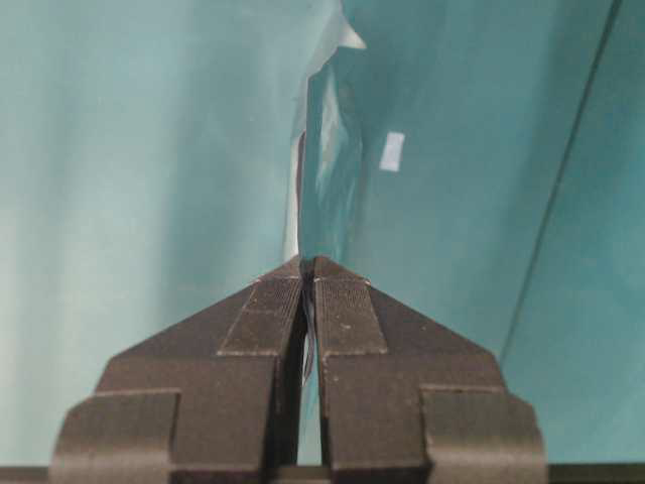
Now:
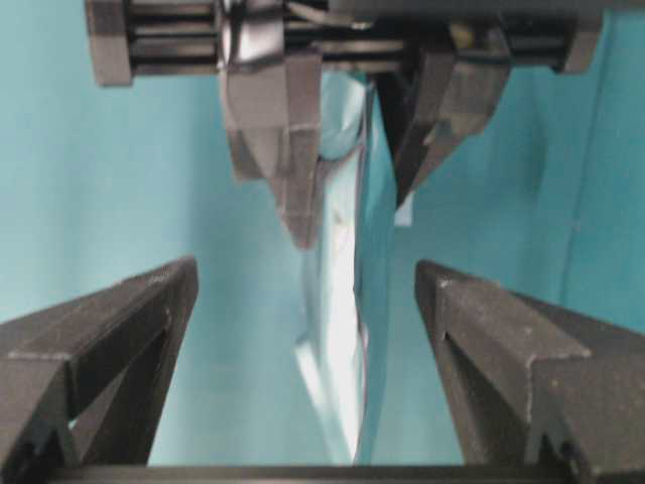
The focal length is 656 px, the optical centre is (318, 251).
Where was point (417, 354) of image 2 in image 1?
hidden
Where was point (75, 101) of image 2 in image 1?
[63, 25]
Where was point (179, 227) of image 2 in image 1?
[160, 166]
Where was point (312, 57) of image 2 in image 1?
moved
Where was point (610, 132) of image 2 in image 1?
[596, 121]
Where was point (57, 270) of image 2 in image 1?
[33, 195]
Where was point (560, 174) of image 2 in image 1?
[542, 157]
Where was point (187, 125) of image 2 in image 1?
[177, 64]
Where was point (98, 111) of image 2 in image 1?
[86, 39]
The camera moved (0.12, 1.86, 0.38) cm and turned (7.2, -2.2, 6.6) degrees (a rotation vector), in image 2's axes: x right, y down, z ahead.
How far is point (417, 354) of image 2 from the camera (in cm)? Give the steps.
Same point in image 1: hidden, so can't triangulate
Estimated depth ≈ 34.4 cm
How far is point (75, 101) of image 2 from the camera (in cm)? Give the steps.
Same point in image 1: (63, 25)
Lens distortion: small
With the camera's turn undone = (63, 25) rotated by (-7.2, 2.2, -6.6) degrees = (81, 144)
Disparity in y = 144 − 101 = 43 px
Pixels from centre = 144 − 251 = -107 px
Depth = (focal length × move down − pixels from centre × move ahead) ÷ disparity = (656 × 1.86 − (-107) × 0.38) ÷ 43 = (1220.16 − (-40.66)) ÷ 43 = 1260.82 ÷ 43 = 29.3 cm
